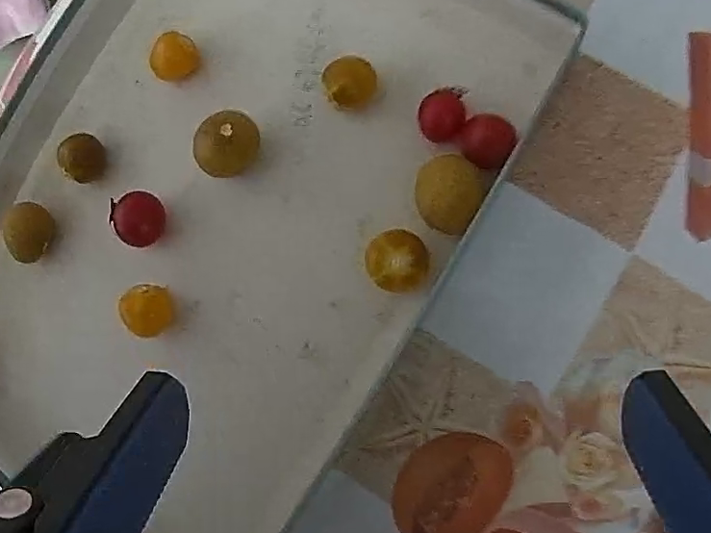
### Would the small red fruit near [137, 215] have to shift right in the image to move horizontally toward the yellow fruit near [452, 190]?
Yes.

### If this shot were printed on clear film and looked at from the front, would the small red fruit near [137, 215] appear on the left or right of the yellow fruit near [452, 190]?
Left.

